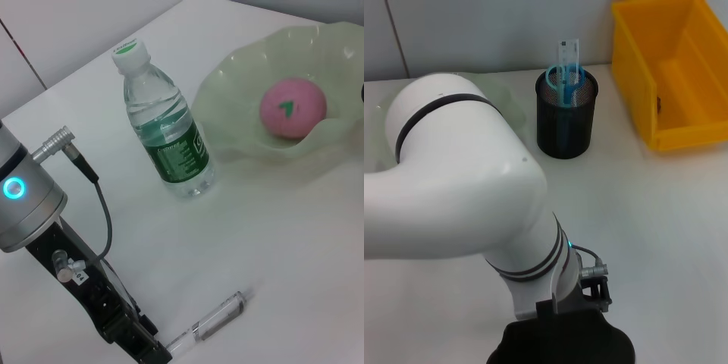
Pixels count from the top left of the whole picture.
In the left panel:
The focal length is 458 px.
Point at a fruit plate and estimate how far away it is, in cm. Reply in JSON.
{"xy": [241, 76], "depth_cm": 57.0}
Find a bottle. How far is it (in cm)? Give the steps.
Position in the image: (165, 125)
Edge pixels: (135, 132), (188, 106)
Size in the image = sqrt((188 - 135)^2 + (132 - 106)^2) = 59 px
True size ≈ 5.9 cm
Depth = focal length * true size / size in the image = 458 * 5.9 / 59 = 45.8 cm
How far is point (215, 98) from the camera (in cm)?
55.1
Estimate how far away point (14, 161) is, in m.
0.283
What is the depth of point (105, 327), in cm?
31.2
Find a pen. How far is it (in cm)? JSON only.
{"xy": [211, 326], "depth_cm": 38.1}
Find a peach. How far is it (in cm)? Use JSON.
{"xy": [291, 107], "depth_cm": 47.1}
